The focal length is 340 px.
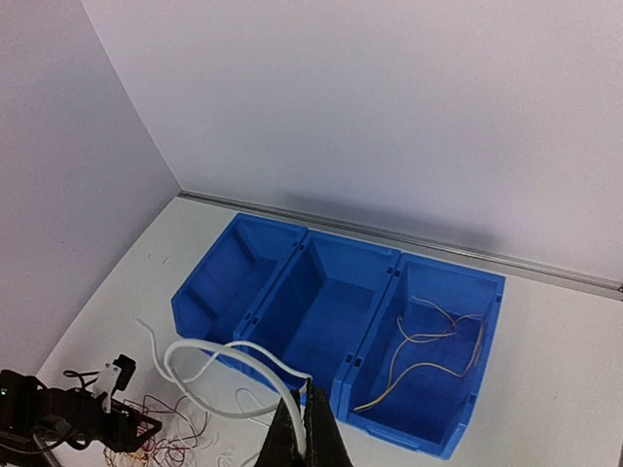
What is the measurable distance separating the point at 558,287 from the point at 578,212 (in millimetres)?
138

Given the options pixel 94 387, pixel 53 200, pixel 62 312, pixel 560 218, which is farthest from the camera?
pixel 62 312

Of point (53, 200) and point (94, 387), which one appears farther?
point (53, 200)

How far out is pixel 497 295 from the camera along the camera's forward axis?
0.377m

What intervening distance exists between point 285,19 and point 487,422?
2.093 feet

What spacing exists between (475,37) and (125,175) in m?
0.815

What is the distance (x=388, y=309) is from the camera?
424 millimetres

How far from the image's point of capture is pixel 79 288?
70.2 centimetres

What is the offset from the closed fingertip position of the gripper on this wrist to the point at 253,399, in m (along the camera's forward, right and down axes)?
(0.384, -0.079, 0.207)

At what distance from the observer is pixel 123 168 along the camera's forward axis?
76.5 cm

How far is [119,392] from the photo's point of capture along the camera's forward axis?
527 millimetres

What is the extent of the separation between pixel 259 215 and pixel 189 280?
0.298m

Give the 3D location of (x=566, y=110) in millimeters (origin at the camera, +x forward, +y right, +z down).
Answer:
(315, 331, -157)

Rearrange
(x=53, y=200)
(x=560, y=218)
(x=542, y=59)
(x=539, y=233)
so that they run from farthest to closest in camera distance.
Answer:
1. (x=53, y=200)
2. (x=539, y=233)
3. (x=560, y=218)
4. (x=542, y=59)

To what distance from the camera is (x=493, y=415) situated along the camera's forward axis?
0.368 metres

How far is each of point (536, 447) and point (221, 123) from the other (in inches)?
31.16

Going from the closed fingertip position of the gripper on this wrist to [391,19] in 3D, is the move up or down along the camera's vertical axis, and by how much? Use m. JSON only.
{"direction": "up", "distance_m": 0.322}

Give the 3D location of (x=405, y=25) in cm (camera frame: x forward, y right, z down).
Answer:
(35.1, 12.6, -26.1)

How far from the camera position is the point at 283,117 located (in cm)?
56.9

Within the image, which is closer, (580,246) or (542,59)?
(542,59)

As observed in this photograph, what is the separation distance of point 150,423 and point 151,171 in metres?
0.653

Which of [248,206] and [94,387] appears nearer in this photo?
[94,387]

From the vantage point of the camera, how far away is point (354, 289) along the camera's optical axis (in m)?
0.568

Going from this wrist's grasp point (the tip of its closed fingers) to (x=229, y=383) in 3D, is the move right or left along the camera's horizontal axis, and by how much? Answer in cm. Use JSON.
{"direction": "left", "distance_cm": 12.3}

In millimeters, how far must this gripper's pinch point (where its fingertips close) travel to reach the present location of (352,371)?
300

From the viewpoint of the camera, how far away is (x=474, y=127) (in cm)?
41.1

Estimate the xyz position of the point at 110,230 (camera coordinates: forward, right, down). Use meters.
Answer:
(0.766, -0.501, -0.010)
